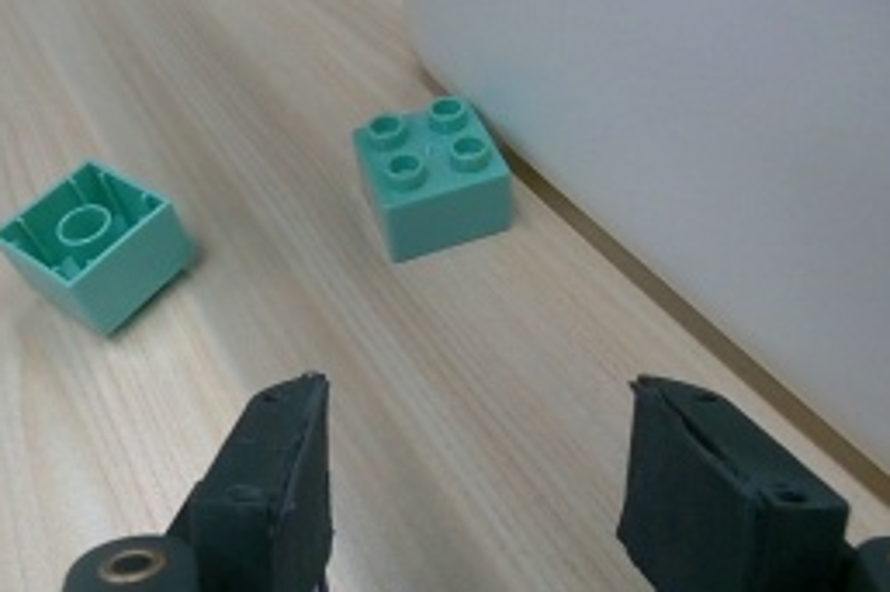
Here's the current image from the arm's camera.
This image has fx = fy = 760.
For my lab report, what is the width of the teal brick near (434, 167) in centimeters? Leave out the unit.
3.2
